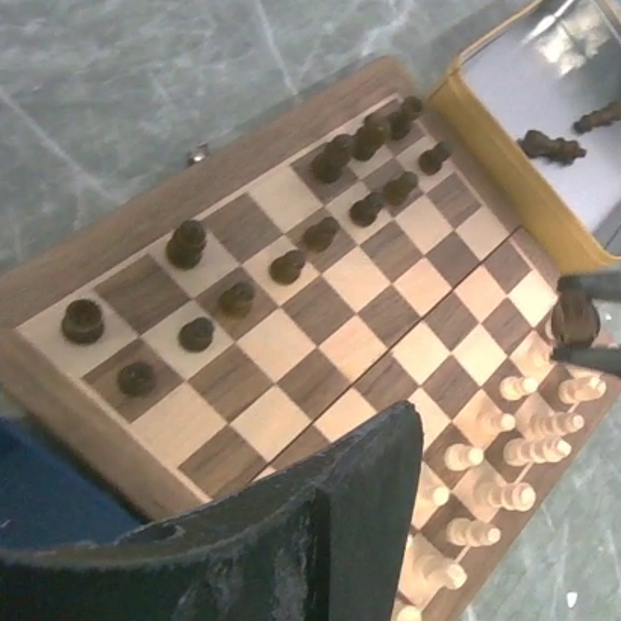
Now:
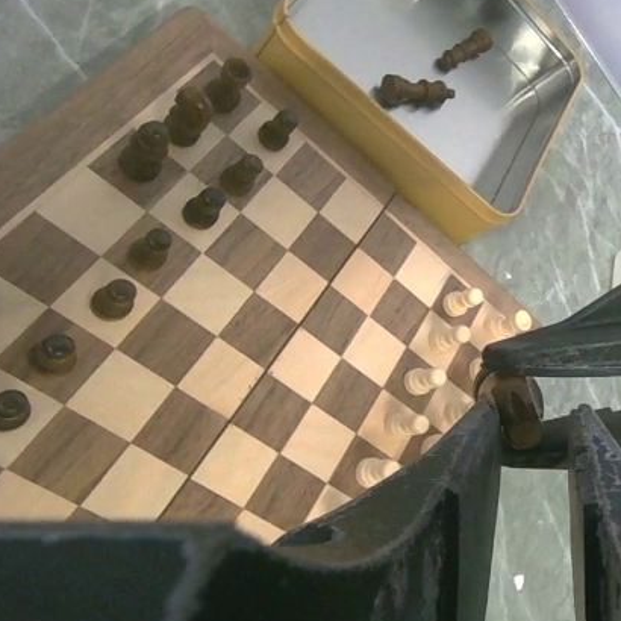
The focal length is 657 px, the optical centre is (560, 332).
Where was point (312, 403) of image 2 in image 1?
[420, 386]
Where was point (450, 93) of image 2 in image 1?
[582, 152]
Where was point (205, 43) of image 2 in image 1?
[392, 83]
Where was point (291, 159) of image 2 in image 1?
[440, 183]
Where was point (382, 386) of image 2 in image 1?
[480, 386]
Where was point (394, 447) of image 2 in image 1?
[482, 440]
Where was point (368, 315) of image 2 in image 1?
[480, 323]
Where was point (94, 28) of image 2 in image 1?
[314, 65]
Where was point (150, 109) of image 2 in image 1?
[343, 128]
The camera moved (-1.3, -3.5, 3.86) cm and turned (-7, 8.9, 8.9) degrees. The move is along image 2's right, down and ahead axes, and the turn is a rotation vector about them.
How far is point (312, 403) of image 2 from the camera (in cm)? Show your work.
Match in image 1: (420, 386)
Lens distortion: small
Corrected for the turn = (420, 386) rotated by (7, -8.9, -8.9) degrees = (314, 336)
Shift in y = 336 - 403 = -67 px
Pixels from centre = 336 - 332 = 4 px
Depth = (focal length · move down - pixels from centre · move ahead) / shift = (657 · (-3.5) - 4 · 3.86) / (-67) = (-2299.5 - 15.44) / (-67) = -2314.94 / (-67) = 34.6 cm
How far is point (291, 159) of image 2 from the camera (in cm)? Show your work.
Match in image 1: (440, 183)
Lens distortion: small
Corrected for the turn = (440, 183) rotated by (7, -8.9, -8.9) degrees = (294, 118)
Shift in y = 118 - 159 = -41 px
Pixels from centre = 118 - 332 = -214 px
Depth = (focal length · move down - pixels from centre · move ahead) / shift = (657 · (-3.5) - (-214) · 3.86) / (-41) = (-2299.5 - (-826.04)) / (-41) = -1473.46 / (-41) = 35.9 cm
